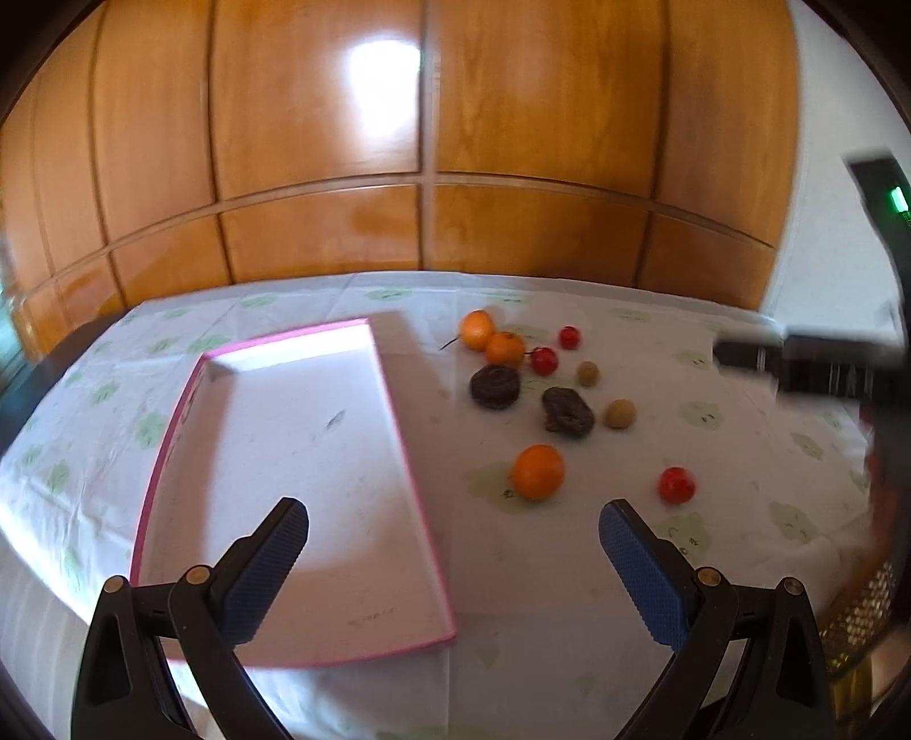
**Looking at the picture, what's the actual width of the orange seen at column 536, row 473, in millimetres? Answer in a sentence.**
The real width of the orange seen at column 536, row 473 is roughly 38 millimetres.

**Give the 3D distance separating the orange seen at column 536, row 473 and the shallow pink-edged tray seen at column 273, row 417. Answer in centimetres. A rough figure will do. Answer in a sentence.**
The real-world distance between the orange seen at column 536, row 473 and the shallow pink-edged tray seen at column 273, row 417 is approximately 21 centimetres.

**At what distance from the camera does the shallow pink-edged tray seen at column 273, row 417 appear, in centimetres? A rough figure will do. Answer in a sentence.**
The shallow pink-edged tray seen at column 273, row 417 lies at roughly 27 centimetres from the camera.

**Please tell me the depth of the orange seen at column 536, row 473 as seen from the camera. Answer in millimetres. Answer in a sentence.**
Relative to the camera, the orange seen at column 536, row 473 sits at a depth of 214 millimetres.

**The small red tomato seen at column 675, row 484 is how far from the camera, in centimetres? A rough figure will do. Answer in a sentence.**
Relative to the camera, the small red tomato seen at column 675, row 484 sits at a depth of 21 centimetres.

